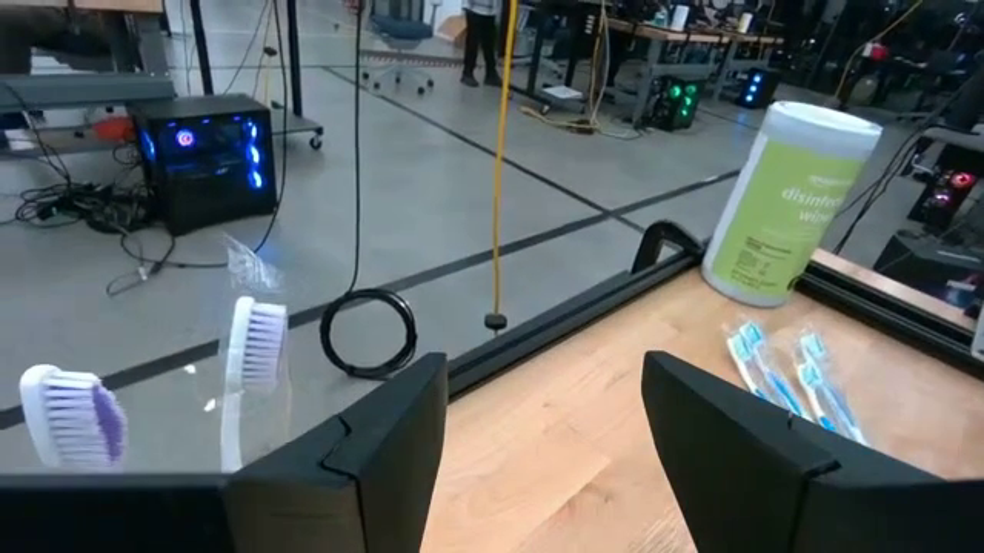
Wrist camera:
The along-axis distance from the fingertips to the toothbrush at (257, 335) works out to 1.8 inches.
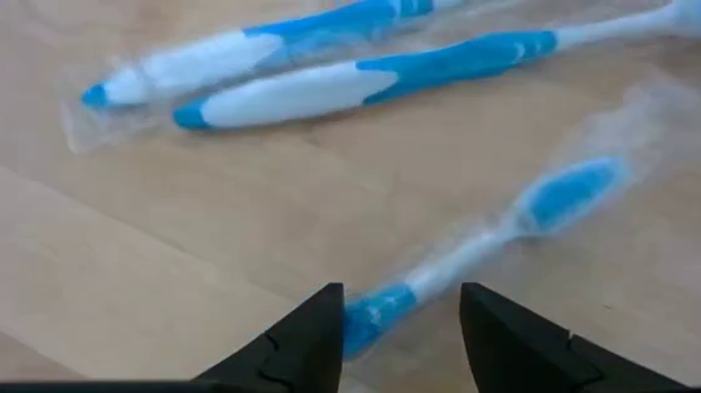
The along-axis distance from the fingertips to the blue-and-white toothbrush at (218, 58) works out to 1.7 inches.
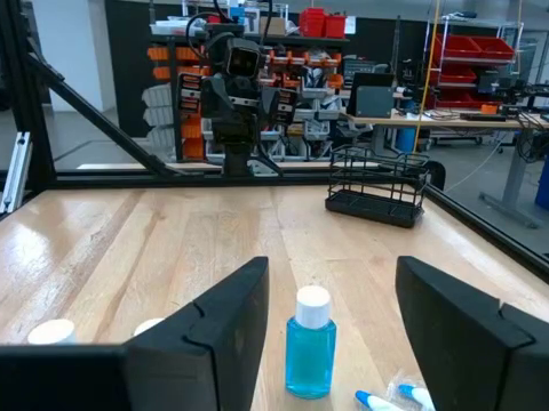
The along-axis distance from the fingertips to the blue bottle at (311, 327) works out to 4.5 inches.
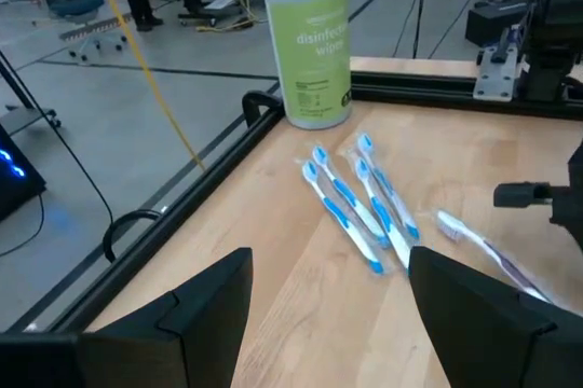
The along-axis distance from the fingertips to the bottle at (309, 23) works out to 15.0 inches.
